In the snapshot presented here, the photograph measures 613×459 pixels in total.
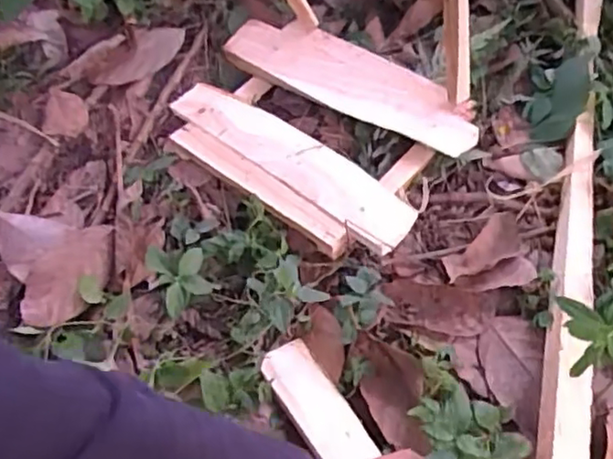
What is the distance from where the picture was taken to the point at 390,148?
0.76 m

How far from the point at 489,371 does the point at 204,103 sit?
0.47 metres

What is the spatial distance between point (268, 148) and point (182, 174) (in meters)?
0.12

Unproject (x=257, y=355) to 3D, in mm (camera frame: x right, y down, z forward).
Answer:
(-50, 130, 668)

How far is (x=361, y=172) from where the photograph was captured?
0.72 metres

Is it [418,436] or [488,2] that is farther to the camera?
[488,2]

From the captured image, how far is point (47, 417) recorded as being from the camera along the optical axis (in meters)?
0.31

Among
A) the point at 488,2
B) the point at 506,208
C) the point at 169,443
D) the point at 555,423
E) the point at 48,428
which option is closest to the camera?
the point at 48,428

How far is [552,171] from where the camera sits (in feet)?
2.28

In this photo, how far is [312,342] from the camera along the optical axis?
0.68 m

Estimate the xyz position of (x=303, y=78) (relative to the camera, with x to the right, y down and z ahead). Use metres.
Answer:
(-0.004, -0.191, 0.803)

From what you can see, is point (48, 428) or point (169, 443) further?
point (169, 443)

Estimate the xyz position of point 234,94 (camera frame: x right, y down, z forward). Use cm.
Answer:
(-9.2, -17.4, 82.6)

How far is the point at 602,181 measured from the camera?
26.54 inches

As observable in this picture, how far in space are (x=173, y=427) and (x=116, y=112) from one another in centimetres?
55.7

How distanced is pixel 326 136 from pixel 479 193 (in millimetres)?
201

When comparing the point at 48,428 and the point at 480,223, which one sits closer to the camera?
the point at 48,428

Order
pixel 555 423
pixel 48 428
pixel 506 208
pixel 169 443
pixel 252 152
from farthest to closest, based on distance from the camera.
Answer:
pixel 252 152 > pixel 506 208 > pixel 555 423 > pixel 169 443 > pixel 48 428

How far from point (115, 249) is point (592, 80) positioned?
22.50 inches

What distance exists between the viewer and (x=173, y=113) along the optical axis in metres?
0.82

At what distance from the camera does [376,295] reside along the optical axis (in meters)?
0.64

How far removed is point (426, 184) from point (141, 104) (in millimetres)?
383

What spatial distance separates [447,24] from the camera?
2.262 ft
